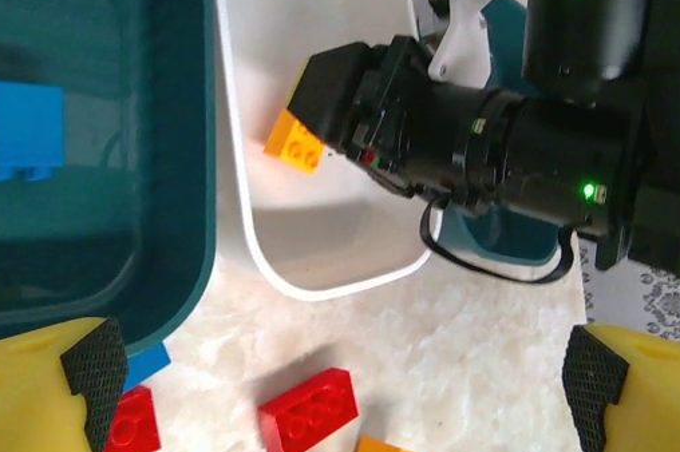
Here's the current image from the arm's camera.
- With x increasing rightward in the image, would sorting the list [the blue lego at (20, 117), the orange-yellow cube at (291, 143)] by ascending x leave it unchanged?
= yes
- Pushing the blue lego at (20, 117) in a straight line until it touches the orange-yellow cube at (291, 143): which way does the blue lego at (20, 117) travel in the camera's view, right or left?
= right
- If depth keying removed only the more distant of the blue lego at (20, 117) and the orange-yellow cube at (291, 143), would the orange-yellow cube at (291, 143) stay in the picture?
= no
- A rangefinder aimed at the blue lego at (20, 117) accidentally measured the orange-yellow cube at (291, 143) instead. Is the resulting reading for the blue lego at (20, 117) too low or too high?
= too high
